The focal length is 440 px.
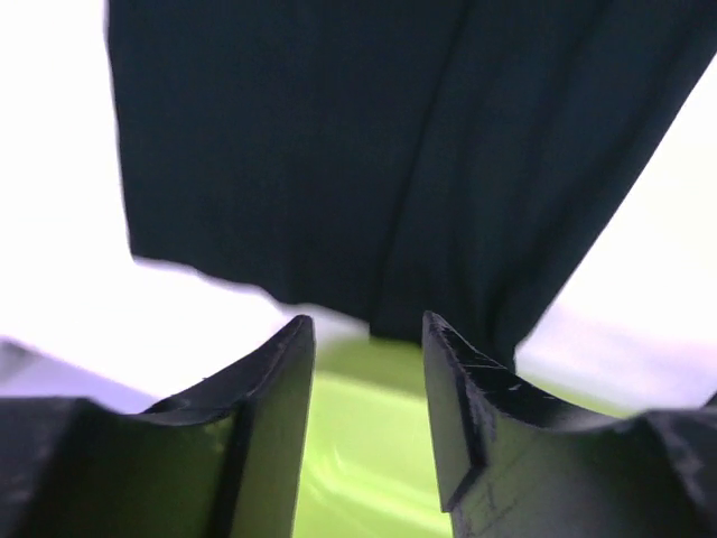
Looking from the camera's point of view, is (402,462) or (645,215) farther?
(402,462)

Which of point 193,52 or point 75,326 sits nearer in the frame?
point 193,52

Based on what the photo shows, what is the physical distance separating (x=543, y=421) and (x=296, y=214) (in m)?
0.284

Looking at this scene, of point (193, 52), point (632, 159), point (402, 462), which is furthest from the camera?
point (402, 462)

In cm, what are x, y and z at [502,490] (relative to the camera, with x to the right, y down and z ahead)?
(2.0, 3.1, 6.2)

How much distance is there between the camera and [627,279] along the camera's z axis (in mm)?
293

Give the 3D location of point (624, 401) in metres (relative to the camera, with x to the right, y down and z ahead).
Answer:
(0.204, 0.103, 0.339)

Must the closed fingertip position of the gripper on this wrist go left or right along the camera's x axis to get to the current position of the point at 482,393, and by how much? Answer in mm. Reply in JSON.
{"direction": "right", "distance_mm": 21}

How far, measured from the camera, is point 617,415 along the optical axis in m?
0.347

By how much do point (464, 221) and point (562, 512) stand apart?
0.258 m

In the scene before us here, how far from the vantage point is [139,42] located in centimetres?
29.6

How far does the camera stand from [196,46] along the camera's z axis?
288 millimetres

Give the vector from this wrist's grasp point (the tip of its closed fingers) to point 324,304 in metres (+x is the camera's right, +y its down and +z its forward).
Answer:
(-0.034, 0.009, 0.213)

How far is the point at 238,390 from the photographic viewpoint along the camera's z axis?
0.083m

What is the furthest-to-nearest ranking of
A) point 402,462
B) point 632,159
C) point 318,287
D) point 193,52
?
point 402,462 > point 318,287 > point 193,52 > point 632,159

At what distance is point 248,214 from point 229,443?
0.974 feet

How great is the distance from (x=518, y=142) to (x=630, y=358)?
0.184 meters

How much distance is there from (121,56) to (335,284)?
22.4 cm

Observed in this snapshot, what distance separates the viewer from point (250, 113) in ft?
0.985

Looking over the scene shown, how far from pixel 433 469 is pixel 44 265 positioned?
43.4 centimetres

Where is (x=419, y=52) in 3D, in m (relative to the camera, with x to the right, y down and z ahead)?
(0.032, -0.127, 0.255)

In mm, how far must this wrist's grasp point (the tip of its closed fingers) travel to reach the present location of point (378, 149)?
171

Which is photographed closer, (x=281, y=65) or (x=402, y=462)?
(x=281, y=65)

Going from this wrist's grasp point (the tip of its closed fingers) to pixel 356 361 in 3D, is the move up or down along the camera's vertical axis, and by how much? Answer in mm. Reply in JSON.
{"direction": "down", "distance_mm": 53}

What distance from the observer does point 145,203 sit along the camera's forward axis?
0.361 m

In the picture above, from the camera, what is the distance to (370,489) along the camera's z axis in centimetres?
46.1

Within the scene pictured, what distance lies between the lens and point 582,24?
230 mm
